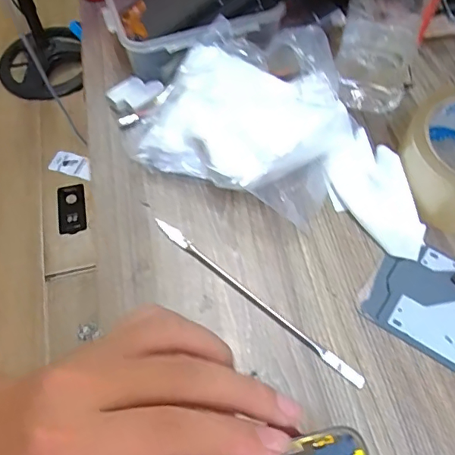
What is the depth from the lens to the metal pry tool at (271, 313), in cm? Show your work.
Edges: (154, 218), (363, 386)
Actual size across the view: about 17.6 cm
Apparent size = sqrt((363 - 154)^2 + (386 - 218)^2) = 268 px
Focal length: about 460 px
Distance from the camera = focal length * actual size / apparent size = 460 * 17.6 / 268 = 30.2 cm
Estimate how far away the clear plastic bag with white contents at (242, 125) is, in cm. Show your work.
Edges: (137, 126), (324, 202)
Actual size across the view: about 15.1 cm
Apparent size = sqrt((324 - 137)^2 + (202 - 126)^2) = 202 px
Distance from the camera = focal length * actual size / apparent size = 460 * 15.1 / 202 = 34.4 cm
